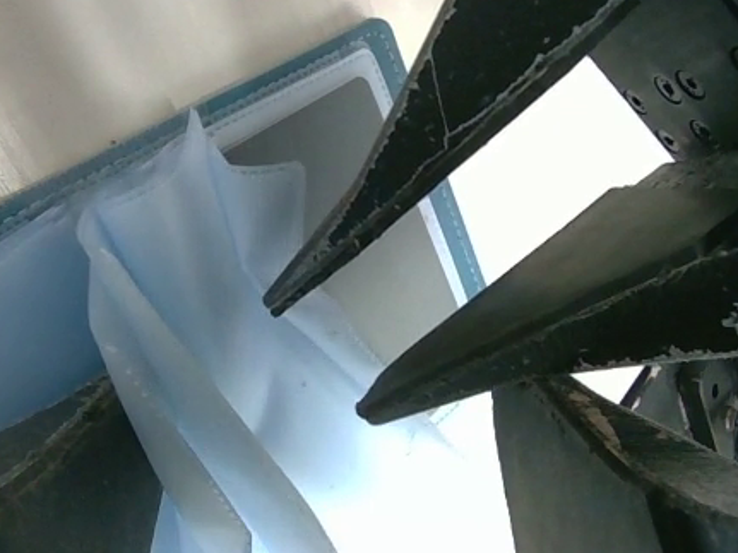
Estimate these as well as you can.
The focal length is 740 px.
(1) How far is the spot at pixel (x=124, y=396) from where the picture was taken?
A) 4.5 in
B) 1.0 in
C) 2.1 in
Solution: A) 4.5 in
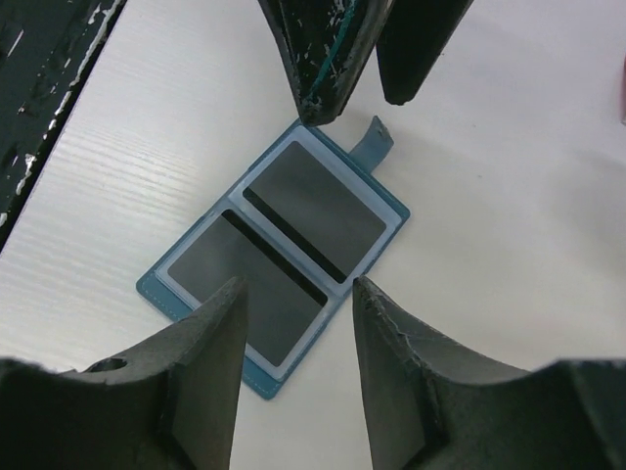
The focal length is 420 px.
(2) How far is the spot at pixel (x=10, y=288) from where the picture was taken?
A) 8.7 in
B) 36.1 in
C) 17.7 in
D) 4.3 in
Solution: A) 8.7 in
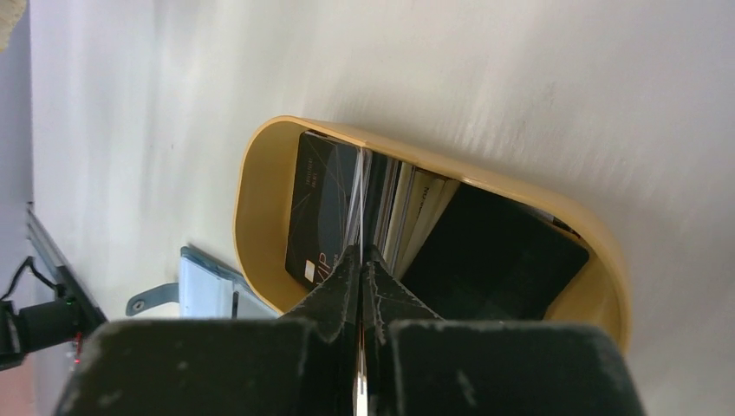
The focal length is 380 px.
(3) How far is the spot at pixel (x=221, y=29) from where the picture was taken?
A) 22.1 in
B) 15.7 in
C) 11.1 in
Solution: C) 11.1 in
